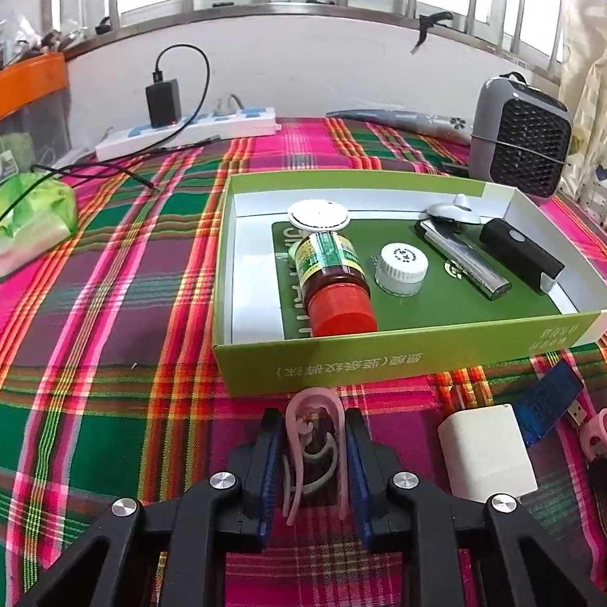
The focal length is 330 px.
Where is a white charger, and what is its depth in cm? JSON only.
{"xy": [484, 456], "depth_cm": 10.1}
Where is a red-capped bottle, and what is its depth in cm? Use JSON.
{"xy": [337, 287], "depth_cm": 13.3}
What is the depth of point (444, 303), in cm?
17.1
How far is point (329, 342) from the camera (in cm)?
11.0
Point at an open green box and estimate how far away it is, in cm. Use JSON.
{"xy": [363, 363], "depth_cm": 12.5}
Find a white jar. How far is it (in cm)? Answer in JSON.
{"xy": [400, 269], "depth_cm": 16.0}
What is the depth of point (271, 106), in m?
0.49
